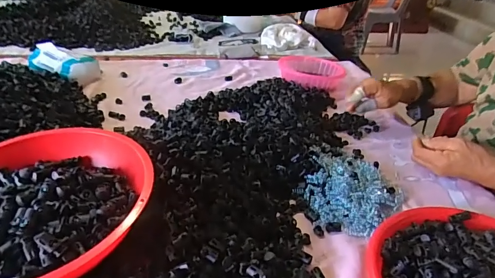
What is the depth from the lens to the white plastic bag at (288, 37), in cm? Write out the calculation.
Edges: (260, 42), (316, 39)
Real size across the view ≈ 19.5 cm
Apparent size = √((316 − 260)² + (42 − 39)²) = 56 px
Focal length ≈ 370 px
Depth = focal length × real size / apparent size = 370 × 19.5 / 56 = 128.8 cm
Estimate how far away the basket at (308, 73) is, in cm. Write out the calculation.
Edges: (277, 62), (346, 75)
Real size across the view ≈ 18.3 cm
Apparent size = √((346 − 277)² + (75 − 62)²) = 70 px
Depth = focal length × real size / apparent size = 370 × 18.3 / 70 = 96.7 cm
